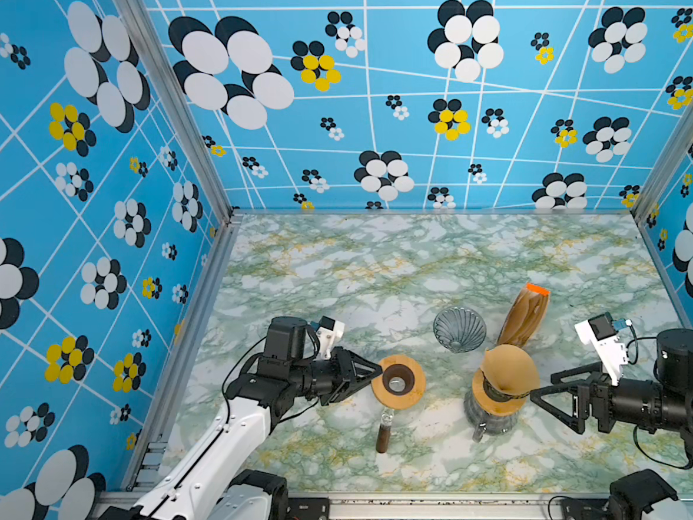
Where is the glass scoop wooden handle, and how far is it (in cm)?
(382, 443), 79.5 cm
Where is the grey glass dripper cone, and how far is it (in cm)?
(457, 329), 95.2 cm
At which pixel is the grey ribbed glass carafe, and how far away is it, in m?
(481, 421), 0.795 m
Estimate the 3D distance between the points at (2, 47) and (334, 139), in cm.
62.8
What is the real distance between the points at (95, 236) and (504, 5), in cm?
87.5
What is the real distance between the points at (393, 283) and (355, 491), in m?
0.461
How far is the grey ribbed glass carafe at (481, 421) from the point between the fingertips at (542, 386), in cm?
19.6
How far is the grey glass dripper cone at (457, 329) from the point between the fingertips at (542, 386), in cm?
31.9
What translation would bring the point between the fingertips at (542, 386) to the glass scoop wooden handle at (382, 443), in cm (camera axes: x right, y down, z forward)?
-24.7, 15.1, 14.8
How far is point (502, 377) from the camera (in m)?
0.789
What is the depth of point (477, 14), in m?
0.868
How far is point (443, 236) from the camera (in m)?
1.187
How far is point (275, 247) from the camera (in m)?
1.152
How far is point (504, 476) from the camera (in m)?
0.802
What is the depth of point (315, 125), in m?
1.069
